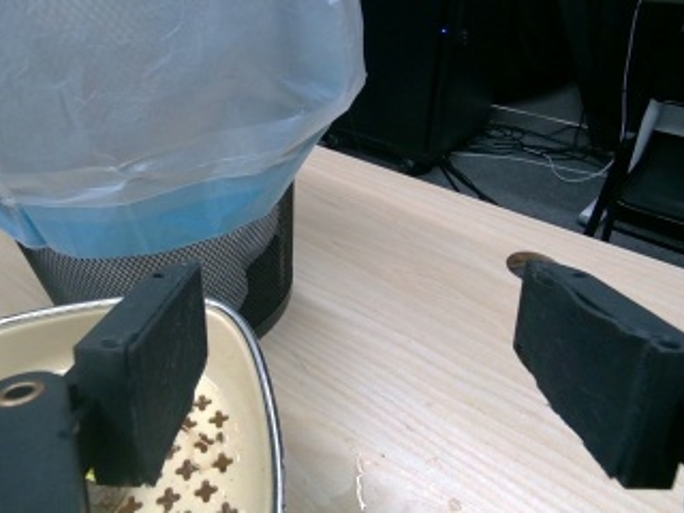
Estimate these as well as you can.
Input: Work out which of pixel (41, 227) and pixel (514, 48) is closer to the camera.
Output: pixel (41, 227)
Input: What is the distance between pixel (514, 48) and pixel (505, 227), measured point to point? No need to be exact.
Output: 192 cm
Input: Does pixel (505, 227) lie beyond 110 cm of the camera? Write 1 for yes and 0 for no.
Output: 0
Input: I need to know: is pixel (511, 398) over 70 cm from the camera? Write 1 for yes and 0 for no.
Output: 0
